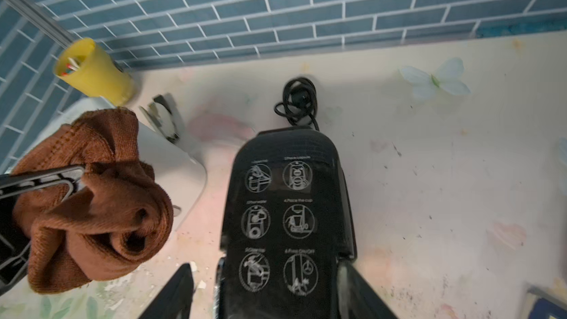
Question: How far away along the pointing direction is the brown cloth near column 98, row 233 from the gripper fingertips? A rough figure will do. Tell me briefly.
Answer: Approx. 45 mm.

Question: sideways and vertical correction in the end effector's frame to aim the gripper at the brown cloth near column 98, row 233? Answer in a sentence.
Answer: The gripper should go 106 mm to the left and 29 mm down.

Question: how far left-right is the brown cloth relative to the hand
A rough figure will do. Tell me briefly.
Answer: About 106 mm to the left, I think.

